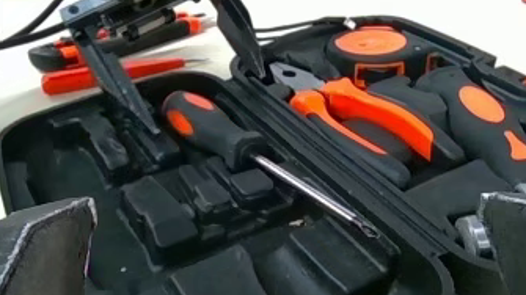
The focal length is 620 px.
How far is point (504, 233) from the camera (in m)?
0.093
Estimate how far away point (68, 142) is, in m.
0.359
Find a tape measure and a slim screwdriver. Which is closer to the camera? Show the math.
Tape measure: pixel (368, 54), depth ≈ 38.3 cm
Slim screwdriver: pixel (193, 115), depth ≈ 34.3 cm
Compare the depths: 34.3 < 38.3
Closer: slim screwdriver
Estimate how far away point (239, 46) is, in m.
0.376
